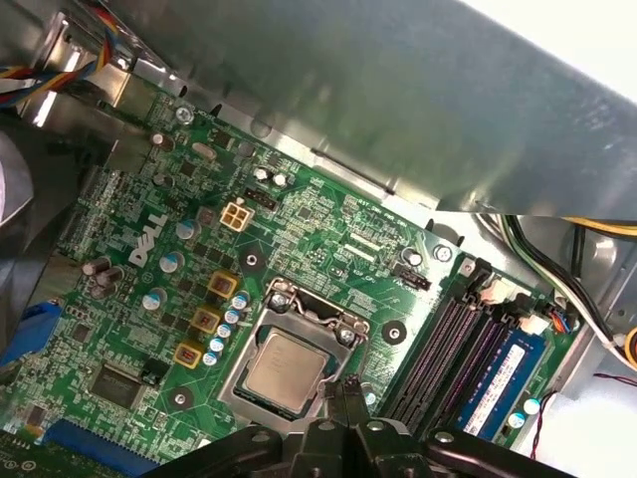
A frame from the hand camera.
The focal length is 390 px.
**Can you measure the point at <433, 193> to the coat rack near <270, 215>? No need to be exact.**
I don't see any coat rack in this image.

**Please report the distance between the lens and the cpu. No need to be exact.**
18 cm

